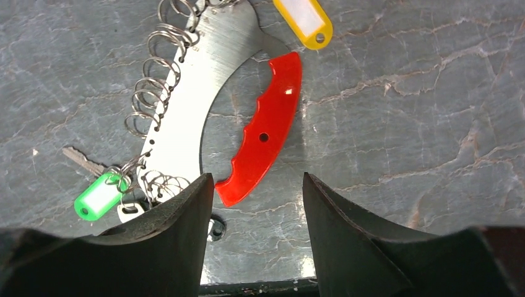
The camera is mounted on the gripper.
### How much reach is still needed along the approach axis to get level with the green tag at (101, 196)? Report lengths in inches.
Approximately 0.7 inches

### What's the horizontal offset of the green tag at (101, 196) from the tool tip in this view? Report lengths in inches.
Left by 4.7 inches

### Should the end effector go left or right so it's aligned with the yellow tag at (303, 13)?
Right

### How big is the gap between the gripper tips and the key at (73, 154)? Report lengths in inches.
Approximately 5.6 inches

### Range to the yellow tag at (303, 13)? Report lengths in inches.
Approximately 6.6 inches

